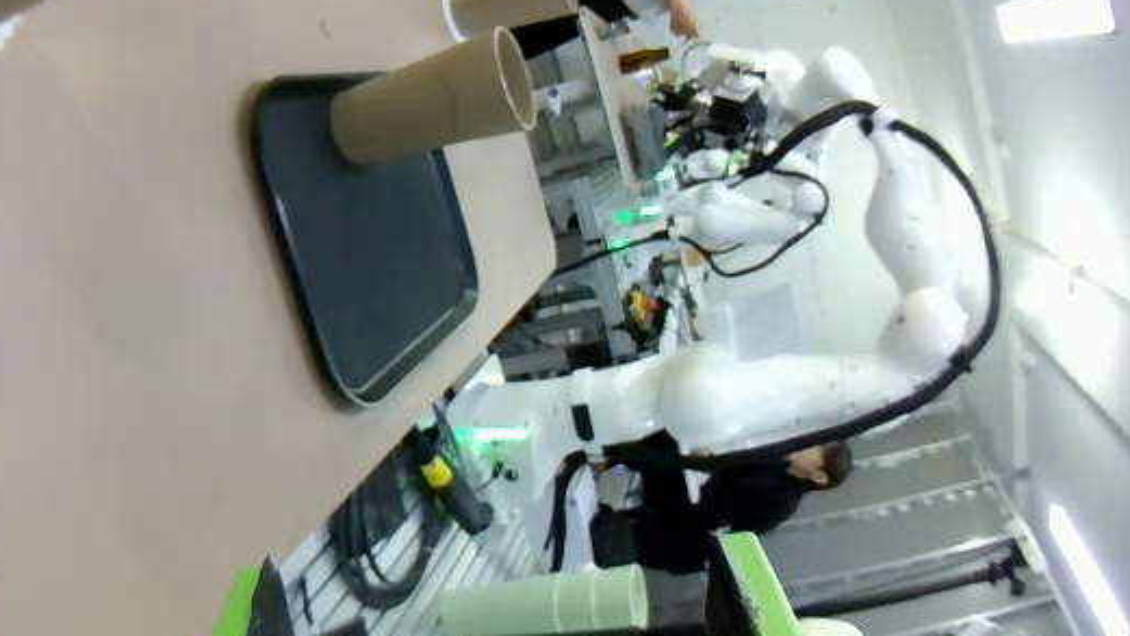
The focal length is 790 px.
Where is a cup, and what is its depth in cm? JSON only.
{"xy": [463, 94], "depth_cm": 59.8}
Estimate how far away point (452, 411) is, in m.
1.107
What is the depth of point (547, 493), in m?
1.182
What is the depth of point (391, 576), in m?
0.870
